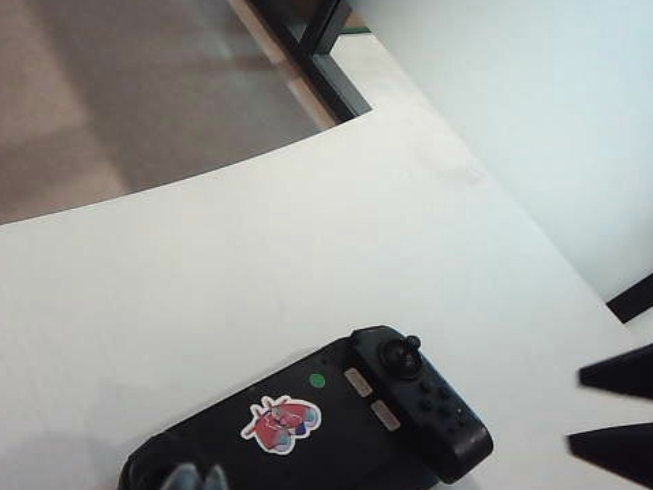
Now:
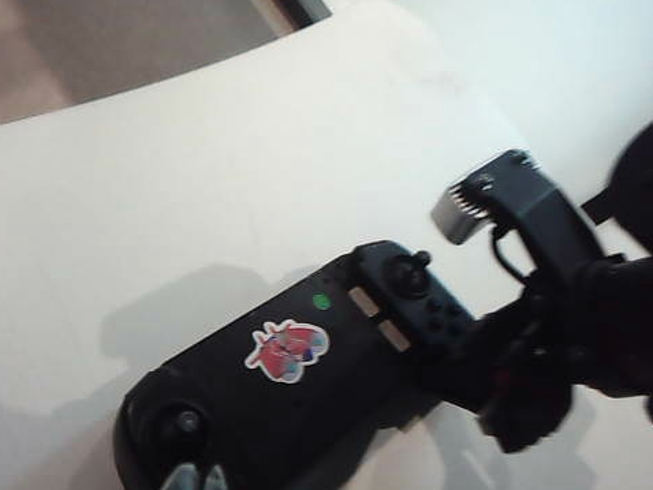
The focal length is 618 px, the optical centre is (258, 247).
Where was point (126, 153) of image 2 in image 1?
[151, 243]
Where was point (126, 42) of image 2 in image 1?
[179, 136]
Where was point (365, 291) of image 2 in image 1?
[360, 372]
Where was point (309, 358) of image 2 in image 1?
[301, 432]
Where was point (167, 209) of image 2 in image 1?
[183, 292]
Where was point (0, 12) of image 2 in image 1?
[69, 110]
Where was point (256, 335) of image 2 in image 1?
[253, 408]
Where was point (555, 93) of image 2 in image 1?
[590, 185]
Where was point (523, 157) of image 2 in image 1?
moved
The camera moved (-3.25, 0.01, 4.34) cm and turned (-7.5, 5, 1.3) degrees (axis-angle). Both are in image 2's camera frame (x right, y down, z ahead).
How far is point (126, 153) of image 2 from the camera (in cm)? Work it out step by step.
Same point in image 1: (151, 243)
Lens distortion: small
Corrected for the turn = (151, 243) rotated by (7.5, -5, -1.3) degrees = (92, 164)
Parallax in x = 92 - 126 = -34 px
Pixels from centre = 92 - 258 = -166 px
Depth = (focal length × move right - pixels from centre × move ahead) / parallax = (618 × (-3.25) - (-166) × 4.34) / (-34) = (-2008.5 - (-720.44)) / (-34) = -1288.06 / (-34) = 37.9 cm
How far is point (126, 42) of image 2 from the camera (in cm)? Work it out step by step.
Same point in image 1: (179, 136)
Lens distortion: small
Corrected for the turn = (179, 136) rotated by (7.5, -5, -1.3) degrees = (116, 50)
Parallax in x = 116 - 126 = -10 px
Pixels from centre = 116 - 258 = -142 px
Depth = (focal length × move right - pixels from centre × move ahead) / parallax = (618 × (-3.25) - (-142) × 4.34) / (-10) = (-2008.5 - (-616.28)) / (-10) = -1392.22 / (-10) = 139.2 cm
